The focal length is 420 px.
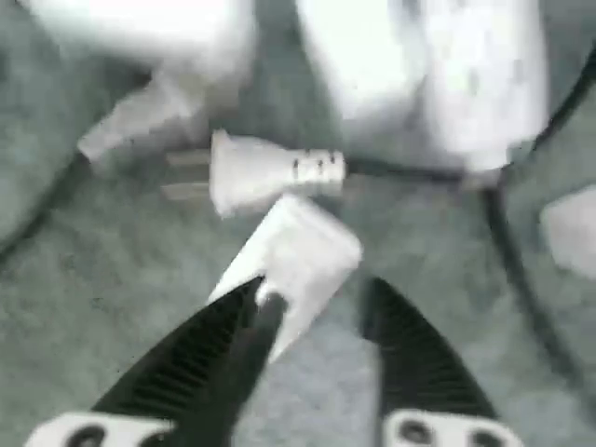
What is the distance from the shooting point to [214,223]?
0.470ft

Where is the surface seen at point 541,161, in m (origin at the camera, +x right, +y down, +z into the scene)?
(0.079, -0.021, 0.143)

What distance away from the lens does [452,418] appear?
0.258 feet

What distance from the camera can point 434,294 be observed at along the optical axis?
150 millimetres

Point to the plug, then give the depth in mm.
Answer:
(270,172), 126 mm

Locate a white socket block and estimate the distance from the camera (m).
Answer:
[303,250], 0.124 m

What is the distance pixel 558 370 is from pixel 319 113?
128 millimetres

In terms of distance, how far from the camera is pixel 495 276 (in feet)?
0.488

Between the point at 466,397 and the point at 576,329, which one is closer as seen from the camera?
the point at 466,397

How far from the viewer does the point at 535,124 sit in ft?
0.401

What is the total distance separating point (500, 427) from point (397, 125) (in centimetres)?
9.4

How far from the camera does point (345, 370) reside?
0.154m

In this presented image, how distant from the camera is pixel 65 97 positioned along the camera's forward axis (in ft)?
0.444

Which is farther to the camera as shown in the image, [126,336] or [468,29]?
[126,336]

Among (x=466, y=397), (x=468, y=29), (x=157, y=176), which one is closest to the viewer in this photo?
(x=466, y=397)

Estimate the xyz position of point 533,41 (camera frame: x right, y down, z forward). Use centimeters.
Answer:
(7.3, -5.9, 13.7)

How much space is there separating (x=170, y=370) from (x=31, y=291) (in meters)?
0.090

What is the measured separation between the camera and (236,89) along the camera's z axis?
0.136 metres

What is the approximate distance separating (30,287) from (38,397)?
4.3 centimetres
